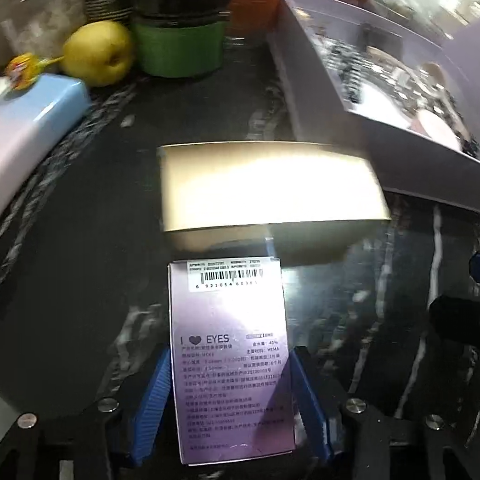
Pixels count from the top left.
What gripper opening do I need for the small purple box @ (228, 314)? Give it in millimetres. Answer in JSON.
Answer: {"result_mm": 47}
